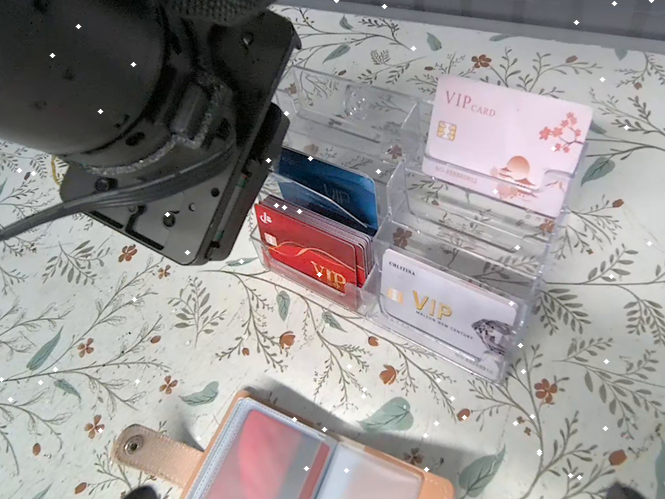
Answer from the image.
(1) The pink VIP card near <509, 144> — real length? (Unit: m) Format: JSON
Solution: {"answer_m": 0.087}
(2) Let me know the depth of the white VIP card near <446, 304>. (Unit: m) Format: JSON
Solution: {"answer_m": 0.270}
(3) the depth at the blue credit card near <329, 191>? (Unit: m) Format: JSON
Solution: {"answer_m": 0.293}
